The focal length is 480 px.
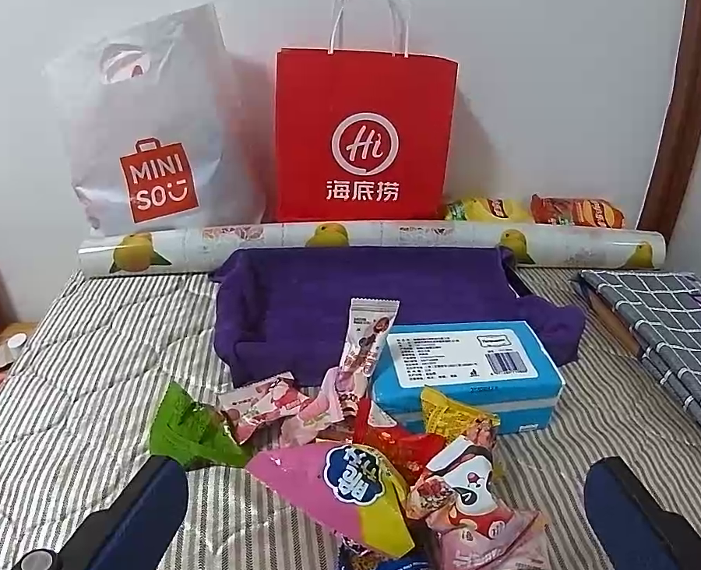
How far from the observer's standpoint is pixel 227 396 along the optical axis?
15.38 inches

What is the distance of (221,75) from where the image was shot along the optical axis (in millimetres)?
533

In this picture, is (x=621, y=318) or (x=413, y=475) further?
(x=621, y=318)

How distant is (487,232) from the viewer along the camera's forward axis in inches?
24.34

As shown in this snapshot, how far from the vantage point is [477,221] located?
62.6cm

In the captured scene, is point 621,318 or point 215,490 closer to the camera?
point 215,490

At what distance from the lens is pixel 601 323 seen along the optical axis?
1.752ft

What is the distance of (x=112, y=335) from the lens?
471 mm

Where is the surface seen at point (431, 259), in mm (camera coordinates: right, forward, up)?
(102, 598, 32)

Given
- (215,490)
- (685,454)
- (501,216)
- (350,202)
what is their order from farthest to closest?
1. (501,216)
2. (350,202)
3. (685,454)
4. (215,490)

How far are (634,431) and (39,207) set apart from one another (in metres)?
0.89

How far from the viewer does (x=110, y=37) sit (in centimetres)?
43.9

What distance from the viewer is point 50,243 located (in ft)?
2.34

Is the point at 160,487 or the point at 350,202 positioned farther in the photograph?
the point at 350,202

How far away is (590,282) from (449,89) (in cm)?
30.5

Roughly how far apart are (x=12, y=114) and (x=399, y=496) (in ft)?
2.54

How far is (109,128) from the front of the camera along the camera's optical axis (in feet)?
1.66

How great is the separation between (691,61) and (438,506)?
845 millimetres

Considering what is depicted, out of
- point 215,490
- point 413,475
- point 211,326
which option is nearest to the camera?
point 413,475

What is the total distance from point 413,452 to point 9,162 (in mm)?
763

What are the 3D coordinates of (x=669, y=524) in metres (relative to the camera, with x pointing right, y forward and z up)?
(0.061, 0.068, -0.045)

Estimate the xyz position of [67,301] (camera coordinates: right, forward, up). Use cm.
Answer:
(-35.5, 52.5, -1.4)

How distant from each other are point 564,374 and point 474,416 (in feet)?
0.69
